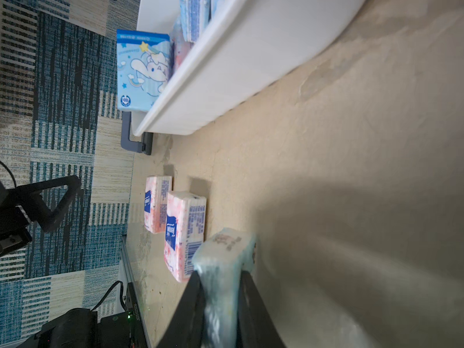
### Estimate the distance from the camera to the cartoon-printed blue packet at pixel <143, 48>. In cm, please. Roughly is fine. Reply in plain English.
The cartoon-printed blue packet at pixel <143, 48> sits about 20 centimeters away.

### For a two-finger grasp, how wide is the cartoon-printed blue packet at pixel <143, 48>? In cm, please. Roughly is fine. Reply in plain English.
Close to 5 centimeters.

